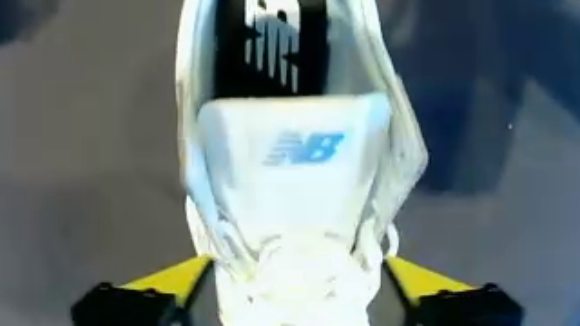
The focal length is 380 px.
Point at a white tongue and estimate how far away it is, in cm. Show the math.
Location: (292, 162)
Endpoints: (211, 177), (376, 170)
Size in pixels = √((376 − 211)² + (177 − 170)²) = 165 px
Actual size ≈ 5.7 cm
Distance from the camera = focal length × actual size / size in pixels = 380 × 5.7 / 165 = 13.1 cm
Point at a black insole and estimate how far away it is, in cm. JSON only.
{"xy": [263, 37], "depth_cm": 19.0}
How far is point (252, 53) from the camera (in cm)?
19.2
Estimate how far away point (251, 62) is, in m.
0.19
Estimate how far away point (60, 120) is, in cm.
22.6
